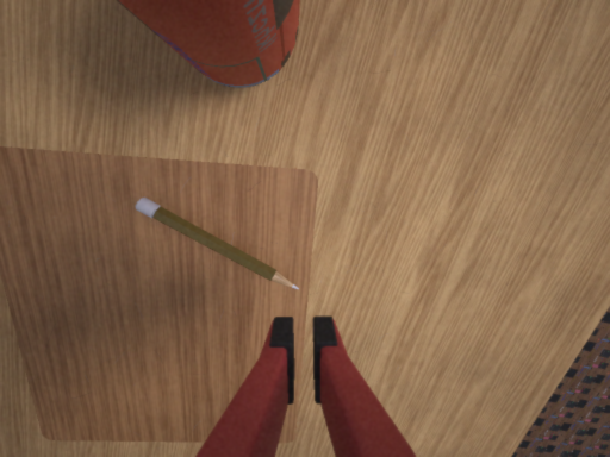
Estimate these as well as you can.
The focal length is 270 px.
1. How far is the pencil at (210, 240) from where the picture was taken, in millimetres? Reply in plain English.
The camera sees the pencil at (210, 240) at a depth of 186 millimetres.
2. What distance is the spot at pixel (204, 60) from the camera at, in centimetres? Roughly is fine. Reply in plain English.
The camera is separated from the spot at pixel (204, 60) by 12 centimetres.
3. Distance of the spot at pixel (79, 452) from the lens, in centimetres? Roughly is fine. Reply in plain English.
The range from the camera to the spot at pixel (79, 452) is 25 centimetres.
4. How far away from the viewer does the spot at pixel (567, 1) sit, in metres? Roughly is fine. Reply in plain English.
The z-distance from the camera to the spot at pixel (567, 1) is 0.16 metres.
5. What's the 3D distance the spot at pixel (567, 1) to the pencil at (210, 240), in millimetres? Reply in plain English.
distance from the spot at pixel (567, 1) to the pencil at (210, 240) is roughly 273 millimetres
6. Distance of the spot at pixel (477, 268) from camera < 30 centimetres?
yes
